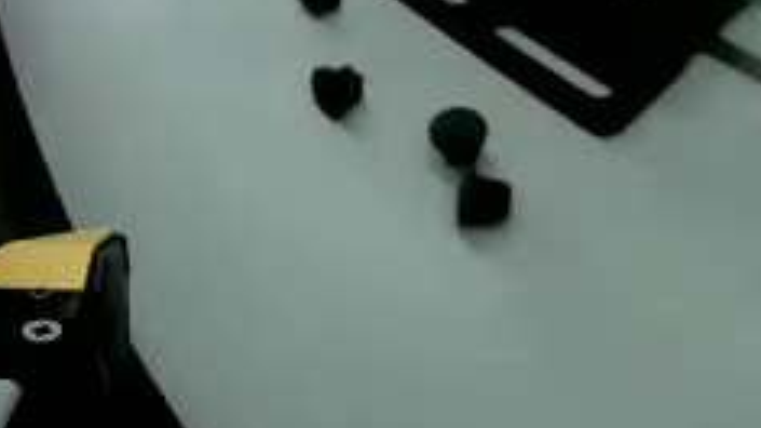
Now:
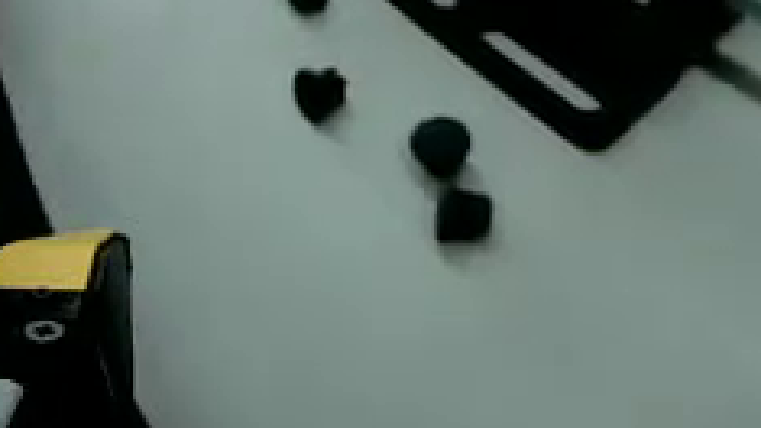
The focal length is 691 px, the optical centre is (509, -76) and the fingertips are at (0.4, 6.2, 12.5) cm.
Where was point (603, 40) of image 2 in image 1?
[611, 30]
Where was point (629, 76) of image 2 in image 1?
[638, 63]
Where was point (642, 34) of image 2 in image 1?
[648, 23]
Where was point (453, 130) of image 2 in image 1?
[470, 120]
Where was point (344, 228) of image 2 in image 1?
[361, 221]
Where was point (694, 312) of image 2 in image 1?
[709, 290]
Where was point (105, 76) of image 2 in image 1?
[120, 79]
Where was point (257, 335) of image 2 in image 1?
[279, 328]
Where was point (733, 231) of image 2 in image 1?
[744, 209]
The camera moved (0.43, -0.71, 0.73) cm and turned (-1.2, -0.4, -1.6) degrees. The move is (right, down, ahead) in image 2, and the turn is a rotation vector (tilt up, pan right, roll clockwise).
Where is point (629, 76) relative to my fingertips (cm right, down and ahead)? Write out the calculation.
Same point in image 1: (638, 63)
Lens distortion: small
Without the rotation = (638, 63) rotated by (1.2, 0.4, 1.6) degrees = (639, 52)
Shift in y = 52 - 76 = -24 px
Pixels from centre = 52 - (-76) = 128 px
Depth = (focal length * move down - pixels from centre * move ahead) / shift = (691 * (-0.71) - 128 * 0.73) / (-24) = (-490.61 - 93.44) / (-24) = -584.05 / (-24) = 24.3 cm
Right of the camera: about 4.4 cm
Down from the camera: about 5.5 cm
Offset = (right, down, depth) - fingertips = (4.4, 5.5, 24.3) - (0.4, 6.2, 12.5) = (4.0, -0.7, 11.8) cm
Is that point where the fingertips would close? no
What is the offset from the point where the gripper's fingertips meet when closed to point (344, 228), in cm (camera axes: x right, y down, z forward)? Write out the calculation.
Same point in image 1: (361, 221)
Lens distortion: too large to triangulate
Estimated depth: about 19.4 cm
Right of the camera: about -5.1 cm
Down from the camera: about 9.4 cm
Offset = (right, down, depth) - fingertips = (-5.1, 9.4, 19.4) - (0.4, 6.2, 12.5) = (-5.5, 3.2, 6.9) cm
Is that point where the fingertips would close? no
